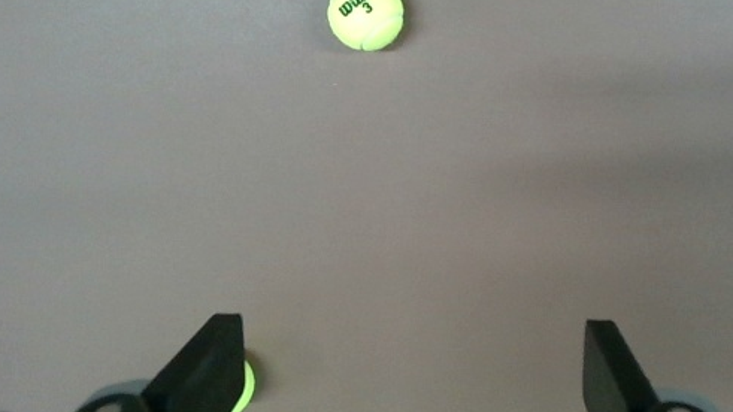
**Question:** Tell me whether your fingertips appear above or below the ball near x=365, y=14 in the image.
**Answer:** below

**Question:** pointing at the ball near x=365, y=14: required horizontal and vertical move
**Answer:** 65 mm left, 136 mm up

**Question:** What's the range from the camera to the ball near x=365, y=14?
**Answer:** 505 mm

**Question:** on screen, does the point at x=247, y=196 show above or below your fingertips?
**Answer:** above

